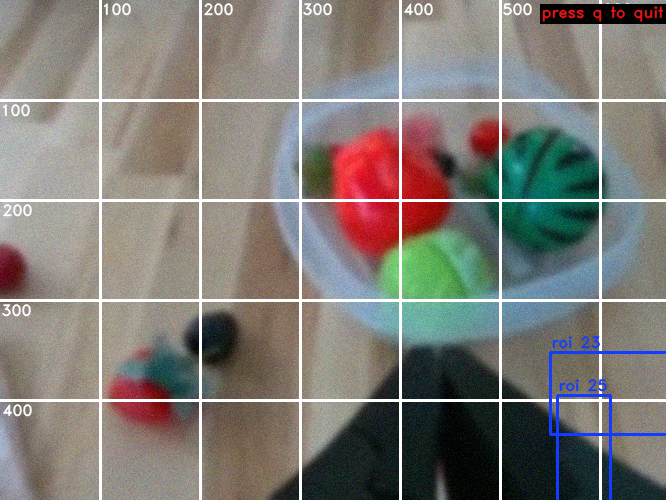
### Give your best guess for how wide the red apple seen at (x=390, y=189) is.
5.4 centimeters

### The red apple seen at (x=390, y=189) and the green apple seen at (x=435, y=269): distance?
4.9 centimeters

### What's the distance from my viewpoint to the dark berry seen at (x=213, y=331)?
29.1 centimeters

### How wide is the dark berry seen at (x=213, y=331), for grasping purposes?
2.5 centimeters

